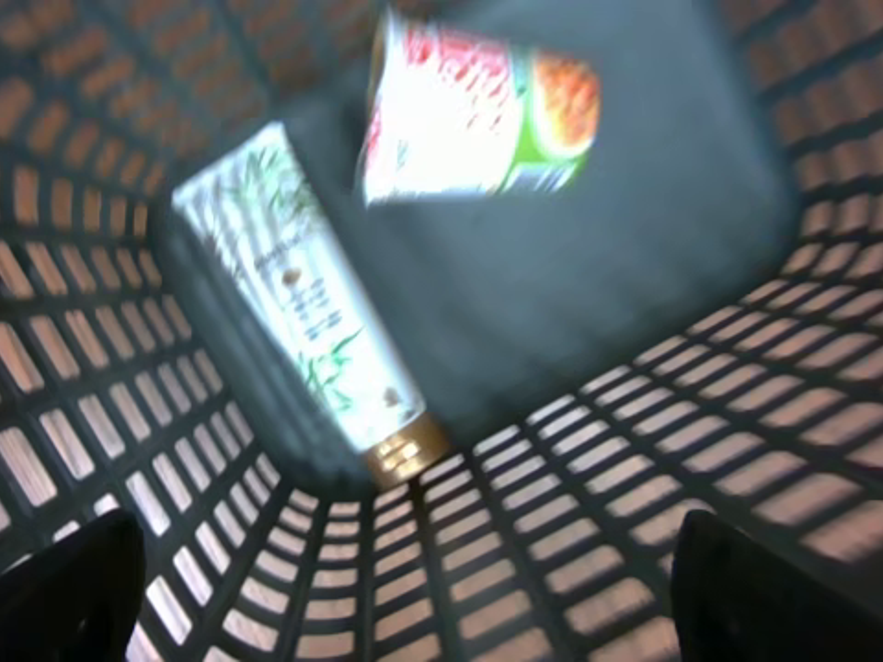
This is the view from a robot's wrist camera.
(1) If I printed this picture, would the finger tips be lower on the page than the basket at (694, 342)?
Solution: yes
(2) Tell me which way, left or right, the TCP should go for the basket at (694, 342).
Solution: right
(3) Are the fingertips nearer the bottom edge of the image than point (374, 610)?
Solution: no
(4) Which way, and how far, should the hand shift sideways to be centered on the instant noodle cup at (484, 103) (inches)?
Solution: right: 1.6 inches
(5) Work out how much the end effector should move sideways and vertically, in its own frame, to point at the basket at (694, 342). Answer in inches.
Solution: right: 6.5 inches and down: 3.1 inches
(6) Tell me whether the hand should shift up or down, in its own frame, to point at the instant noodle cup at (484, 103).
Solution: up
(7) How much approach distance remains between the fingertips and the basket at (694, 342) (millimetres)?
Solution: 228 millimetres
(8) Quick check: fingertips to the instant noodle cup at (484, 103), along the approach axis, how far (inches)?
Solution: 9.0 inches
